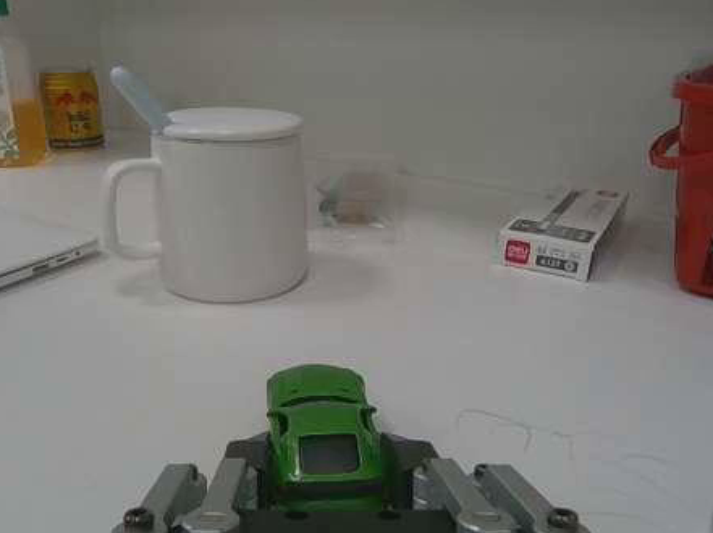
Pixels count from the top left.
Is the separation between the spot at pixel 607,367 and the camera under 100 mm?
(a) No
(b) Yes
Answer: a
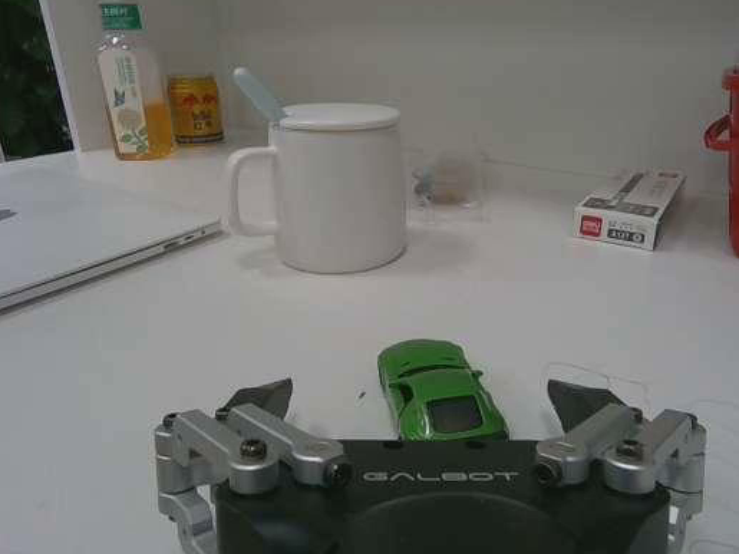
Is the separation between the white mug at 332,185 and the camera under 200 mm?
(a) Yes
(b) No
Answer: b
